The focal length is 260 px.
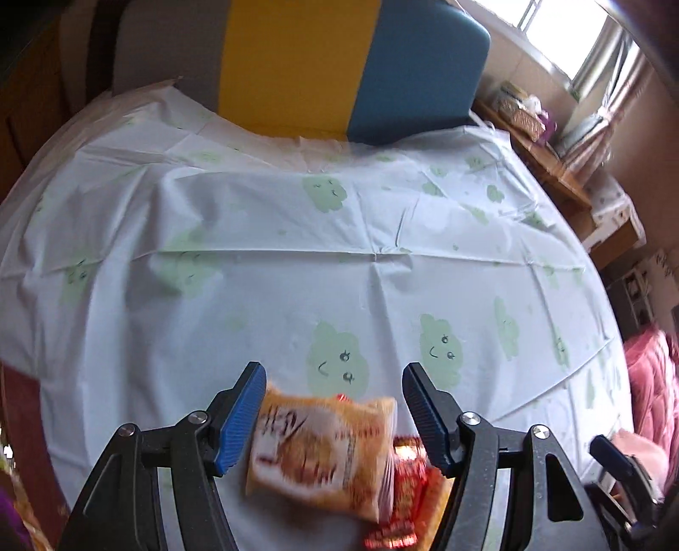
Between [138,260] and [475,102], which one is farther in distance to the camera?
[475,102]

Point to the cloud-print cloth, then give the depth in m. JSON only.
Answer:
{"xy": [297, 276], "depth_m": 0.198}

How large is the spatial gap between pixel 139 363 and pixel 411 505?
0.655ft

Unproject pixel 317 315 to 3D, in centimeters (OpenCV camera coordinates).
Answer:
(-1.2, 1.4, 18.9)

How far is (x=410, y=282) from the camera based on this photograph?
223 mm

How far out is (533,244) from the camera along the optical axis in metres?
0.321

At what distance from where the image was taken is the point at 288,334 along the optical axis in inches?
6.97

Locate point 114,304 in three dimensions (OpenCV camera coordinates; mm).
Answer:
(-170, 7, 149)

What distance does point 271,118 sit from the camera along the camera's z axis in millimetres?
582

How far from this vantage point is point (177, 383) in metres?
0.141

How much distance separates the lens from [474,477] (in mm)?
47

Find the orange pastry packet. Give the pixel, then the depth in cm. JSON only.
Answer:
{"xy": [323, 449], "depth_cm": 12.0}

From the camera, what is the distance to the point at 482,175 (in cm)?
52.2

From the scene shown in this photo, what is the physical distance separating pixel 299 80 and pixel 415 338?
2.253 feet

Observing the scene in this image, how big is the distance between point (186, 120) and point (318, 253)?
451 millimetres

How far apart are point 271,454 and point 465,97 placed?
922 millimetres

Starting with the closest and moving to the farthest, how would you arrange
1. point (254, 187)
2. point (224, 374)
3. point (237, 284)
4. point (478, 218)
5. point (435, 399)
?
point (435, 399)
point (224, 374)
point (237, 284)
point (254, 187)
point (478, 218)

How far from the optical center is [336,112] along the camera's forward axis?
59.1cm

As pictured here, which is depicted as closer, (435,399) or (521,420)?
(435,399)
